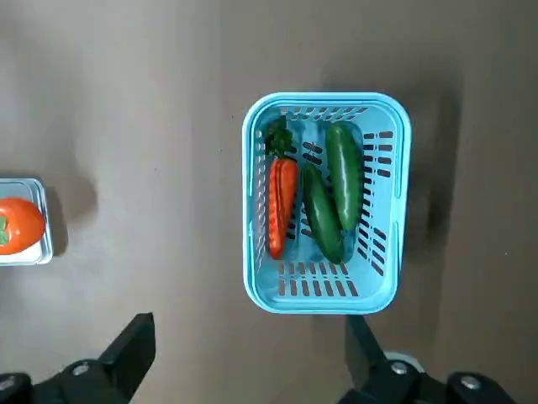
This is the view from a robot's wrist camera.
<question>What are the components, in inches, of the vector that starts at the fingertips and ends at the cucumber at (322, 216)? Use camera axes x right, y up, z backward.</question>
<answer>(3.4, 1.4, -13.2)</answer>
